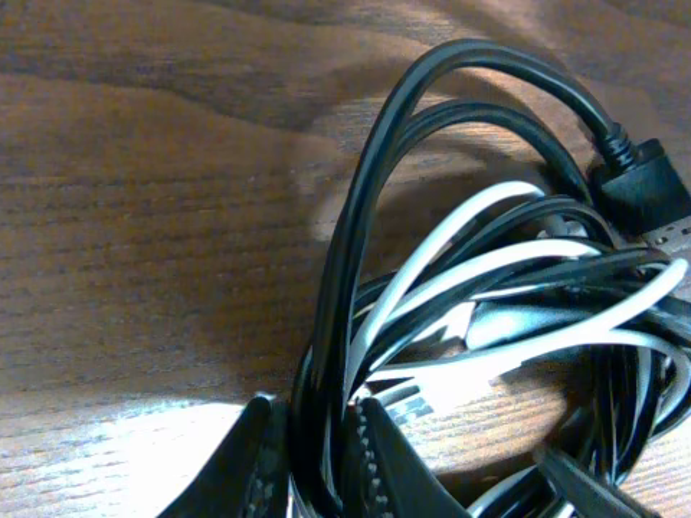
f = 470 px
TCP correction for the black USB plug located at (645, 200) (inches; use signs: + is left and up):
[-2.9, +1.5]
the black USB plug located at (645, 200) axial distance ahead of gripper (inches):
1.1
